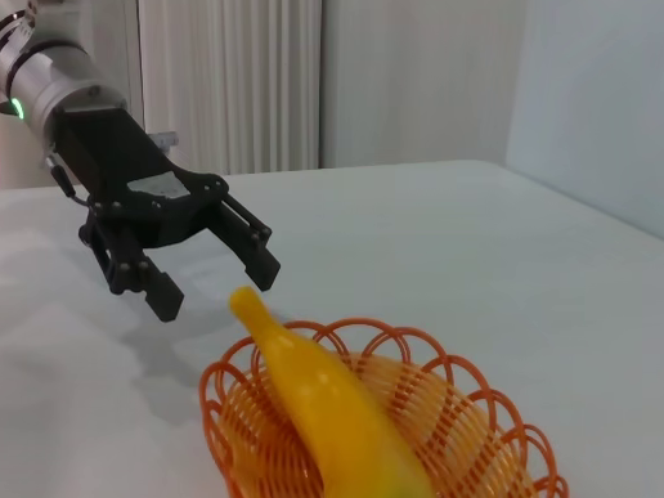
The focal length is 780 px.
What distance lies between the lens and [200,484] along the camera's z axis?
0.339 meters

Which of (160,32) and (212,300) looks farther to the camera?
(160,32)

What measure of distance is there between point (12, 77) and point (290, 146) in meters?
1.266

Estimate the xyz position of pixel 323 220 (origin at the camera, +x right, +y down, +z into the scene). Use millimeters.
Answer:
(-7, -25, 685)

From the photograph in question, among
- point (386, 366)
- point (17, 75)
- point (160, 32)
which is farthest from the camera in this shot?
point (160, 32)

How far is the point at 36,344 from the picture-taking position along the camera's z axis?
456mm

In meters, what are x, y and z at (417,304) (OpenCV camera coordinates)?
(0.057, 0.037, 0.523)

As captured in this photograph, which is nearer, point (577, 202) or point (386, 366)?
point (386, 366)

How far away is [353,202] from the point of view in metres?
0.737

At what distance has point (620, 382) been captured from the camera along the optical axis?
431mm

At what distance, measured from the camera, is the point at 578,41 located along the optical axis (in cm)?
75.2

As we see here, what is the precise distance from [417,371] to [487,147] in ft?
2.191

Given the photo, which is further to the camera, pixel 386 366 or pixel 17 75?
pixel 17 75

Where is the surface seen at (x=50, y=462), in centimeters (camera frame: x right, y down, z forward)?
(-12.6, 9.6, 35.1)

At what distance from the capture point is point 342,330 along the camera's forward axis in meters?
0.480

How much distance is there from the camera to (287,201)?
737mm

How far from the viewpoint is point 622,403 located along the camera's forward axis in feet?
1.352

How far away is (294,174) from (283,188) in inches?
2.07

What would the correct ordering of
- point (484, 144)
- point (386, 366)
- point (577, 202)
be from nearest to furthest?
point (386, 366)
point (577, 202)
point (484, 144)

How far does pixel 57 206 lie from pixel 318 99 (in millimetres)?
1045

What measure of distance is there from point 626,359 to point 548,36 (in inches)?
17.44

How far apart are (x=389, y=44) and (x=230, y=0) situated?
43.9 cm

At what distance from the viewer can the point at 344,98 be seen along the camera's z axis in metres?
1.557
